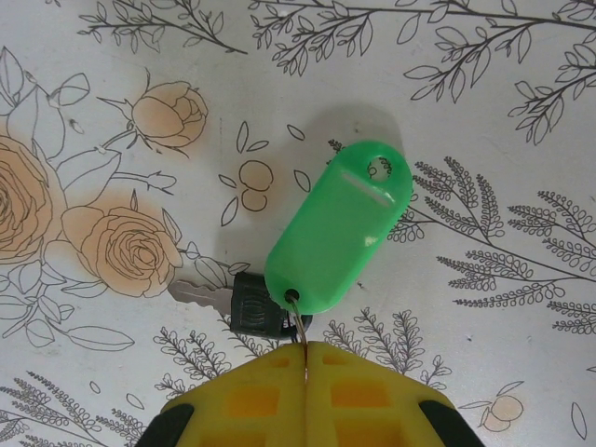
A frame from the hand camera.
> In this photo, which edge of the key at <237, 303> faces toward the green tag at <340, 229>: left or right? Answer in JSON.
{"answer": "right"}
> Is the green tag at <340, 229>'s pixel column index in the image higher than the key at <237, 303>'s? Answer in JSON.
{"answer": "yes"}
